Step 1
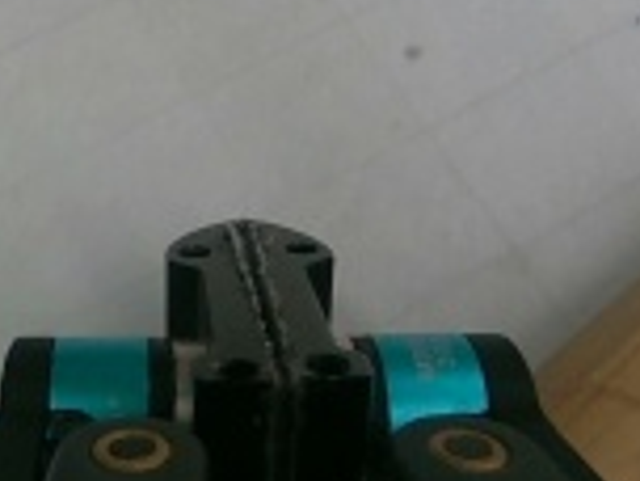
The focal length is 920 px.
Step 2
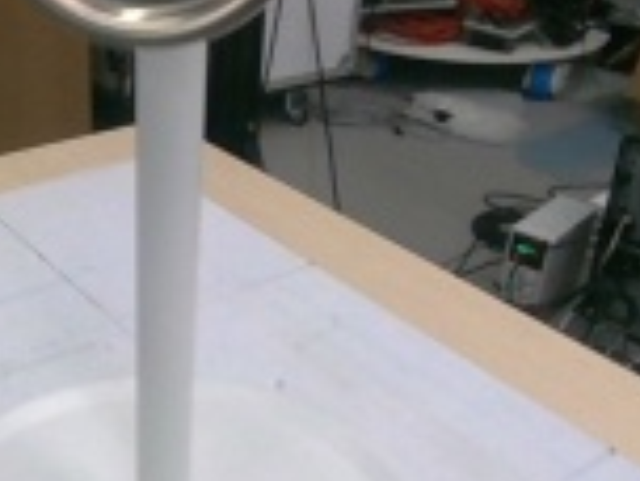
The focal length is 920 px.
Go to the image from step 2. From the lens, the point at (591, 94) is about 297 cm away.
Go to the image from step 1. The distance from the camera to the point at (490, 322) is 12 cm.
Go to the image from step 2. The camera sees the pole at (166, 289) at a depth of 27 cm.
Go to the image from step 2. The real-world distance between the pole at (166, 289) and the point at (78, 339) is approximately 21 cm.
